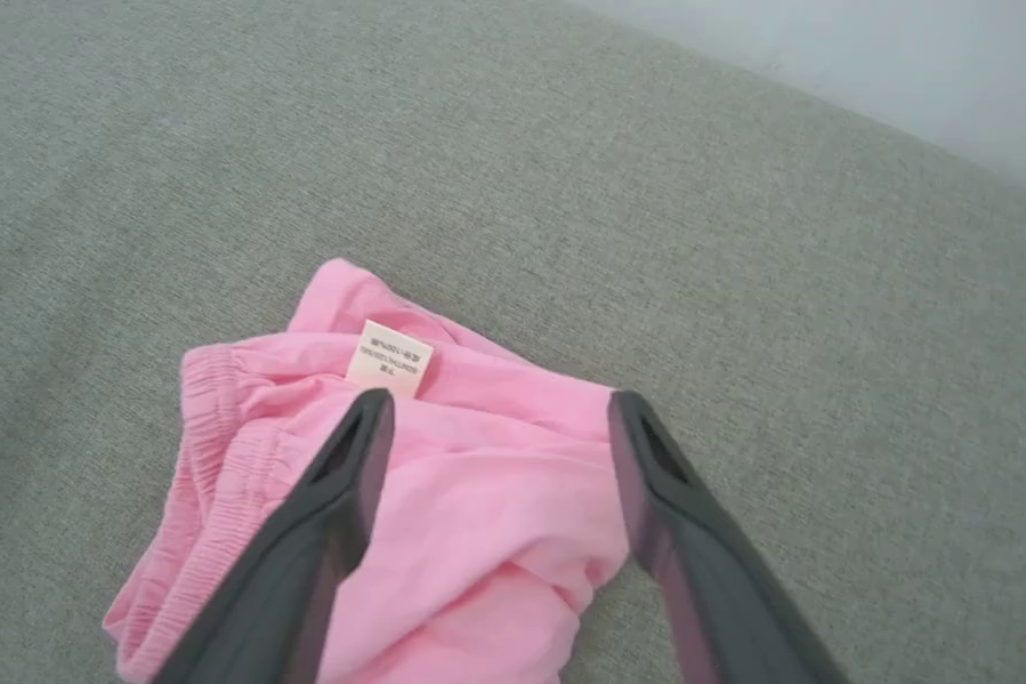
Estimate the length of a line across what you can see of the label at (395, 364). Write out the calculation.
True size ~ 2.7 cm
Opposite edges: (354, 349), (425, 375)
Apparent size = sqrt((425 - 354)**2 + (375 - 349)**2) = 76 px
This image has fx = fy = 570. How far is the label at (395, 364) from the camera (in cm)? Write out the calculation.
Depth = focal length * true size / apparent size = 570 * 2.7 / 76 = 20.2 cm
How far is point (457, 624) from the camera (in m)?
0.171
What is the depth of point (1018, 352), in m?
0.258
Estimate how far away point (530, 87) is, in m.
0.317
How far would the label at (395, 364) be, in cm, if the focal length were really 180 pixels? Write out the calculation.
Depth = focal length * true size / apparent size = 180 * 2.7 / 76 = 6.4 cm
